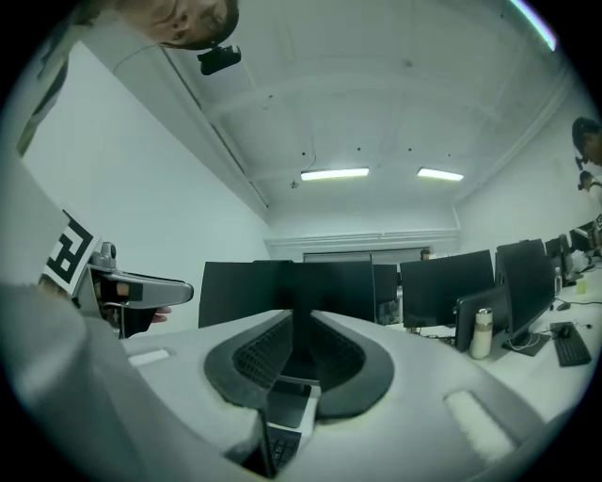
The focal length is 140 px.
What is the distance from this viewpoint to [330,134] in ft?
6.835

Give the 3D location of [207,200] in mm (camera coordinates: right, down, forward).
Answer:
(-1220, -550, 1622)

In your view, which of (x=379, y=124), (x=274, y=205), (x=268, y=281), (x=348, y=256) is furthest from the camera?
(x=274, y=205)

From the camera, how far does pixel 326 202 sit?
3620 mm

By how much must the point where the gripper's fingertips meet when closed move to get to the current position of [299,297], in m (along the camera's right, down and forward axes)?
(0.003, 0.085, 0.240)

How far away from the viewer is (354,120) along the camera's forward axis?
1805 mm

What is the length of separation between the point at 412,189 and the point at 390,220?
1.111 meters

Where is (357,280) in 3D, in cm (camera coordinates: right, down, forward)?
(13.8, 9.2, 32.8)

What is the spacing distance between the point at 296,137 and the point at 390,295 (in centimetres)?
267.0

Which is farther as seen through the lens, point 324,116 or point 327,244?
point 327,244

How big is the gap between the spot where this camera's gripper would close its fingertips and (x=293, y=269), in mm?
267

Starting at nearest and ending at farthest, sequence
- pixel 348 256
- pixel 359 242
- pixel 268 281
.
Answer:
pixel 268 281, pixel 359 242, pixel 348 256

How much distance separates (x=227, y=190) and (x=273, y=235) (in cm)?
184.8

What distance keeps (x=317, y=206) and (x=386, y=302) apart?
3.194m

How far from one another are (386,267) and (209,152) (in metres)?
2.779

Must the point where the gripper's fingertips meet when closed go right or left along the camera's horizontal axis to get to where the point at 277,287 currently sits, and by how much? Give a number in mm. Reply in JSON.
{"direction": "left", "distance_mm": 55}

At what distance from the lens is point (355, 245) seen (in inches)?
126.79

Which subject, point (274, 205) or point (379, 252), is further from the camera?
point (274, 205)

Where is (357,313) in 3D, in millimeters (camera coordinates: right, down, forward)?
(134, 169, 304)

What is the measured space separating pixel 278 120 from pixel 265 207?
2339 millimetres

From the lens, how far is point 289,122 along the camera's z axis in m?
1.916

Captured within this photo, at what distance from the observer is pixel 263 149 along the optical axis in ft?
7.897

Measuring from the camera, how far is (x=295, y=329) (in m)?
0.323

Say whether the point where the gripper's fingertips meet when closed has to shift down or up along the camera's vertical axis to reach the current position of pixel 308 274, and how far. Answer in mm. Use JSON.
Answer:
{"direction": "down", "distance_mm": 29}

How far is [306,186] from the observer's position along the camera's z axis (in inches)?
132.45

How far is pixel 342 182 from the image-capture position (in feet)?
10.360

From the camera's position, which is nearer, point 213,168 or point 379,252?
point 213,168
